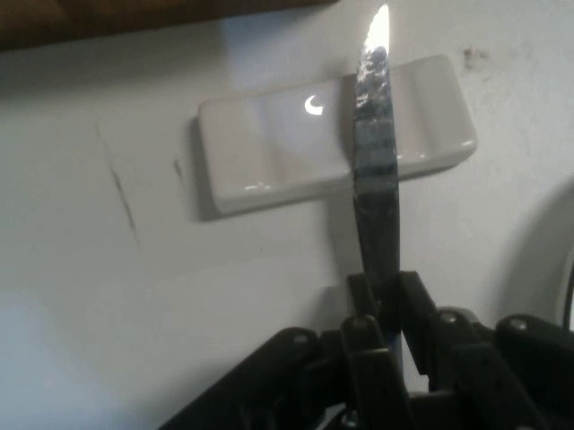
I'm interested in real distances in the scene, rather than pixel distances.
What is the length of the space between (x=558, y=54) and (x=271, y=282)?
0.514ft

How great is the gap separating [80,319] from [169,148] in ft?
0.245

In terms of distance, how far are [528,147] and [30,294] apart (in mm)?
207

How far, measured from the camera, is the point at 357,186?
20.1 cm

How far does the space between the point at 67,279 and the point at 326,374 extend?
0.123m

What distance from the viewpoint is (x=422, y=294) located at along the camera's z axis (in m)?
0.162

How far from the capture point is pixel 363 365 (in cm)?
11.1

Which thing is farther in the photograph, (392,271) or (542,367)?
(392,271)

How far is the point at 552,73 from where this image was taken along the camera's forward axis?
0.763 ft

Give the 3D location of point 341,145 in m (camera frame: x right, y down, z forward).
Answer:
(0.020, -0.026, 0.203)

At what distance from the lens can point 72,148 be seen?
8.58 inches

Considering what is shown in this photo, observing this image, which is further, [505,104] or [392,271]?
[505,104]

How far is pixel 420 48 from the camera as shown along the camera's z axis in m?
0.232

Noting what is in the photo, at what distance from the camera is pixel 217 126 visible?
20.3 centimetres

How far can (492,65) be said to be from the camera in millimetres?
232

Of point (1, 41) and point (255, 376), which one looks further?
point (1, 41)

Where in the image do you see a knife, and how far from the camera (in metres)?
(377, 170), 0.200 metres

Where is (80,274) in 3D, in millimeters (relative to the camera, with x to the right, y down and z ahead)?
(-79, 23, 210)
